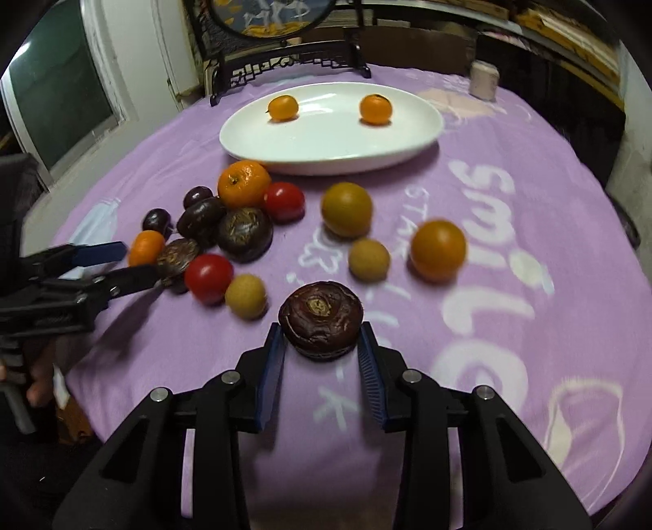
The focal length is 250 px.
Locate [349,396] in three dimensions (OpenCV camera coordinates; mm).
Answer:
(13, 65, 113)

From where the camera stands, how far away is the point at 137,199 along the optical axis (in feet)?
0.781

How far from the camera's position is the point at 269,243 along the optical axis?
176mm

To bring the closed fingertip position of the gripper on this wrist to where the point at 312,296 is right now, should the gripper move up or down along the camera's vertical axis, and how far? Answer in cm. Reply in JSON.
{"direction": "up", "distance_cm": 2.2}

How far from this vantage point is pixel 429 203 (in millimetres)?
189

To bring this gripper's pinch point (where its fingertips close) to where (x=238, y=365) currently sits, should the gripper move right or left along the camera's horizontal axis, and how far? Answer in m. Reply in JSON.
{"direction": "left", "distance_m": 0.033}

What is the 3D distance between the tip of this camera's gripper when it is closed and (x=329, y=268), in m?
0.048

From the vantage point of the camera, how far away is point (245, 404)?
6.7cm

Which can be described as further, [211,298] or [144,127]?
[144,127]

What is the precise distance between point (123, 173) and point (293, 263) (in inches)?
15.66

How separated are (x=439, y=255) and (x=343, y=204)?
2.59 inches

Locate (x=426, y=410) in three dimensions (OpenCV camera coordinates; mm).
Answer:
(31, 43, 61)

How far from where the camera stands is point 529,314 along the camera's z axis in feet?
0.394

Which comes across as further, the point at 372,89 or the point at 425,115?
the point at 372,89

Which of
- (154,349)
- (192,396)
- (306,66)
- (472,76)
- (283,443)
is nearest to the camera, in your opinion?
(192,396)

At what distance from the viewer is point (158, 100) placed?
96.9cm

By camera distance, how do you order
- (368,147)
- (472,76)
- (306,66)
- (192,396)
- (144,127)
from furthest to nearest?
1. (144,127)
2. (306,66)
3. (472,76)
4. (368,147)
5. (192,396)

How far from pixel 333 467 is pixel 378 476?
0.071ft

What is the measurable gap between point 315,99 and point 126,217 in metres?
0.311

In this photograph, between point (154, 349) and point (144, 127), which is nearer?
point (154, 349)

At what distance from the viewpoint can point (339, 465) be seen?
3.51 inches

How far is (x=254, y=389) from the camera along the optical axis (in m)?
0.074

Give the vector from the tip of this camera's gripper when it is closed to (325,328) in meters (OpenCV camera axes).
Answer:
(0.000, -0.008, -0.017)

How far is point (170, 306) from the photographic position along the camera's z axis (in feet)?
0.502

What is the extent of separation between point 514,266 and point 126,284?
10.47 inches

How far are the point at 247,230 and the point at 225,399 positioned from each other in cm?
11.7

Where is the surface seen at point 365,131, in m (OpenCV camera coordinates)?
(0.050, -0.156, 0.258)
